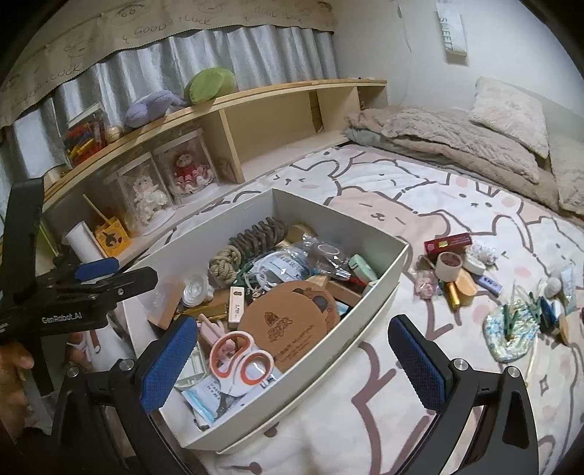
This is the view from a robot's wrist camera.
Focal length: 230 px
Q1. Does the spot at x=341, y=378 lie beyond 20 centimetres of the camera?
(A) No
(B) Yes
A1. B

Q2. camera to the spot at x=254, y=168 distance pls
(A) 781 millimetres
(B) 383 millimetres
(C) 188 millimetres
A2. A

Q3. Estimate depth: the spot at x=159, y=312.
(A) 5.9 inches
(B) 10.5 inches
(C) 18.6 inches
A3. B

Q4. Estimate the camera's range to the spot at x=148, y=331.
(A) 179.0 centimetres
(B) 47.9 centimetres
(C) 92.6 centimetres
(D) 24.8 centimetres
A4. D

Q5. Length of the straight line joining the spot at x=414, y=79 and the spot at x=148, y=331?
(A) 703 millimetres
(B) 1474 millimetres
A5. B

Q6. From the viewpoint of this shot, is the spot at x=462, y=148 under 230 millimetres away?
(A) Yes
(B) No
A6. B

